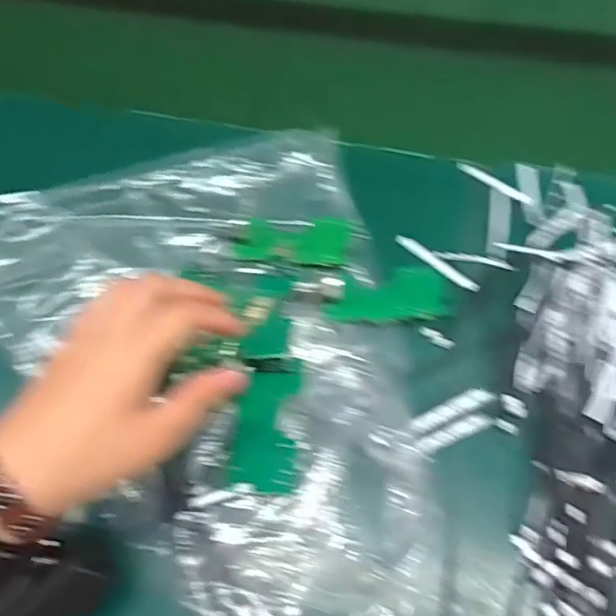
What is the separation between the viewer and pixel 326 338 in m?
0.349

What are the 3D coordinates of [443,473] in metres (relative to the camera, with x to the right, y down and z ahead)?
(0.079, 0.097, 0.317)

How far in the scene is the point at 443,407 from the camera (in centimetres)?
33.6

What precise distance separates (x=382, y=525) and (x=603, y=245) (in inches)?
10.34

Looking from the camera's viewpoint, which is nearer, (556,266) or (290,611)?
(290,611)

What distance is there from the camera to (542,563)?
284 millimetres

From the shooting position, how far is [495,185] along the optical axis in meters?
0.415

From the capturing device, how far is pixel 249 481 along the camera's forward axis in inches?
12.31

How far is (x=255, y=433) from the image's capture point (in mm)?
324

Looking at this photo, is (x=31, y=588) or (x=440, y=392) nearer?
(x=31, y=588)

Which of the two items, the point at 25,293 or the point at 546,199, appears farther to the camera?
the point at 546,199

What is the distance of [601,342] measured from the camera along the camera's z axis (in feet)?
1.132

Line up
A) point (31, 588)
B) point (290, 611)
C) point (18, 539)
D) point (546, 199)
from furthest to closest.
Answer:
point (546, 199) → point (290, 611) → point (31, 588) → point (18, 539)

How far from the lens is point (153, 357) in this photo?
252 millimetres

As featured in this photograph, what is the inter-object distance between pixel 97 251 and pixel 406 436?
248 mm

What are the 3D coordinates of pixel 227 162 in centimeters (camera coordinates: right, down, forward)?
(-6.1, -10.9, 40.7)

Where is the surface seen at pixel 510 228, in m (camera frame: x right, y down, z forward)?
(0.149, -0.058, 0.399)

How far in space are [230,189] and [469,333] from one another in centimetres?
21.3

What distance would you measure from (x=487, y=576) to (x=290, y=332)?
0.176 meters

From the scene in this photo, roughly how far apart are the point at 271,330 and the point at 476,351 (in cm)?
13.4

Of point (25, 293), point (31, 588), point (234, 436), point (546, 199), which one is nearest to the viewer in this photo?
point (31, 588)

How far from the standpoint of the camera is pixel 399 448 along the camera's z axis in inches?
11.82

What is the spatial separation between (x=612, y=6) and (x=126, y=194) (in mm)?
794
